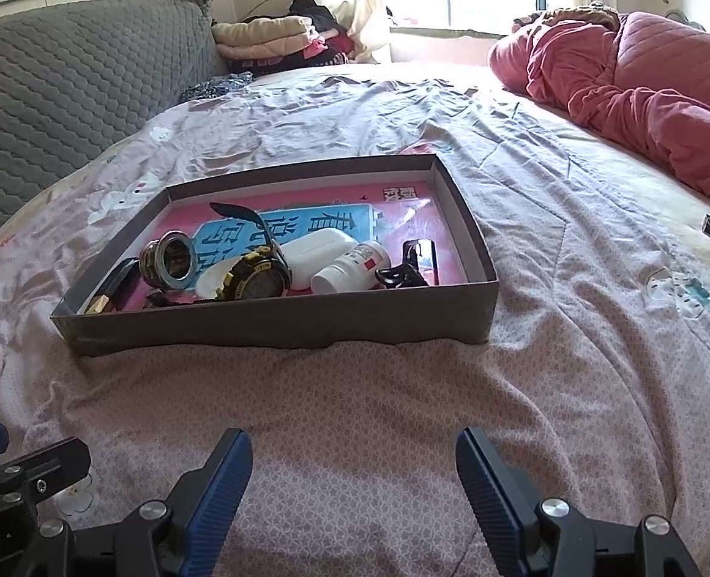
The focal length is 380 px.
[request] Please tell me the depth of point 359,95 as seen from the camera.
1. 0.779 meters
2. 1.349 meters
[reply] 1.
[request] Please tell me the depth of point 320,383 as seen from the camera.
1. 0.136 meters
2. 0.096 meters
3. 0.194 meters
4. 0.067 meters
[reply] 3.
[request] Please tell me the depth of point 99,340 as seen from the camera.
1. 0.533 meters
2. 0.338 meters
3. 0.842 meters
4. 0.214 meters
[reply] 4.
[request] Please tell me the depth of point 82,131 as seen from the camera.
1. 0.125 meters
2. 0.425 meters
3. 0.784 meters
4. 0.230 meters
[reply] 3.
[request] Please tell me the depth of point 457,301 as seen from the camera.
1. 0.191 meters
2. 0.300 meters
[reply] 1.
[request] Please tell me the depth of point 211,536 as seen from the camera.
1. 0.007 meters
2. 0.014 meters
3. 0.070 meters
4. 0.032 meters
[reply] 3.
